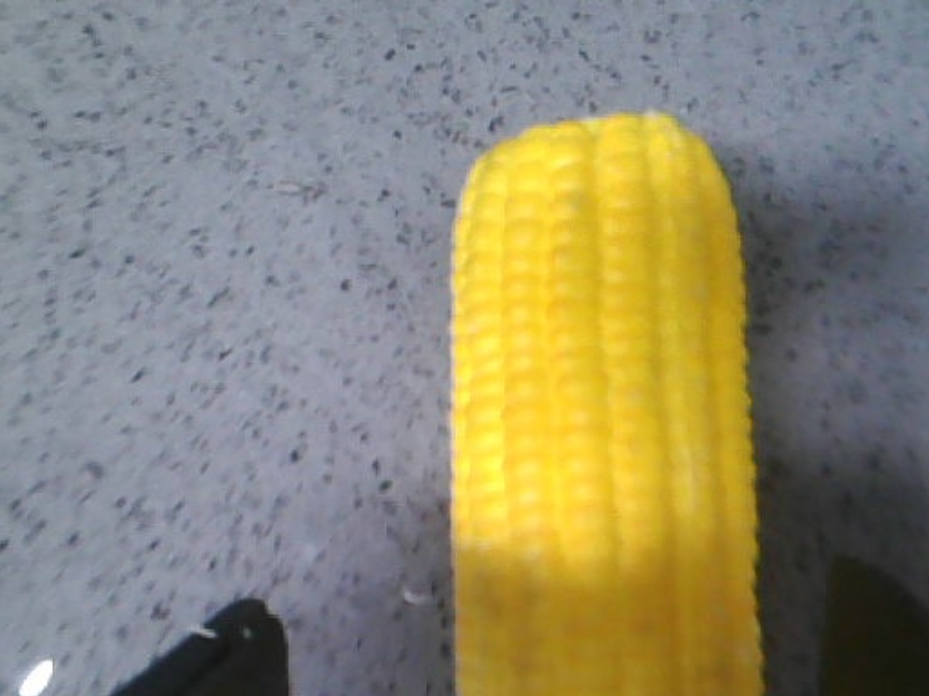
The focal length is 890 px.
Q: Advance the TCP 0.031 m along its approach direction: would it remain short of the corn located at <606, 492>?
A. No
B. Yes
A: A.
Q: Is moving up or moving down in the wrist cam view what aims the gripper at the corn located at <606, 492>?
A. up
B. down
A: A.
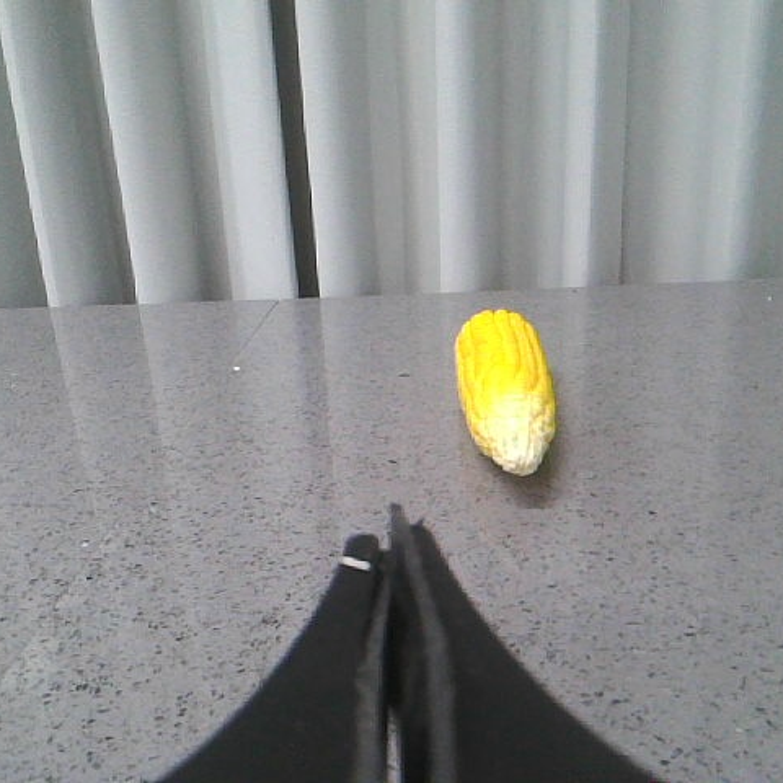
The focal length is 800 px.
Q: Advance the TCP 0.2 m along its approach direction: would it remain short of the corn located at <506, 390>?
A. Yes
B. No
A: A.
